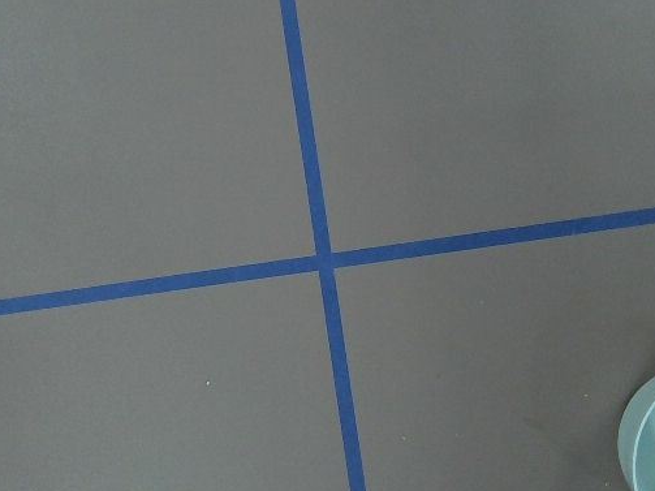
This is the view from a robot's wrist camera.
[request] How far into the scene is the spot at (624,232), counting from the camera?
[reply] Looks like 39.0 cm.
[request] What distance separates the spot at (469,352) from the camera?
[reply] The spot at (469,352) sits about 39.3 cm away.
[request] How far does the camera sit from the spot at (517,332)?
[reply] It's 39.2 cm away.
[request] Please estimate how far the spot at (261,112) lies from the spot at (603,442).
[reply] Estimated: 30.6 cm.
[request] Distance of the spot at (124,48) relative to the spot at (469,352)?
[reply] About 30.1 cm.
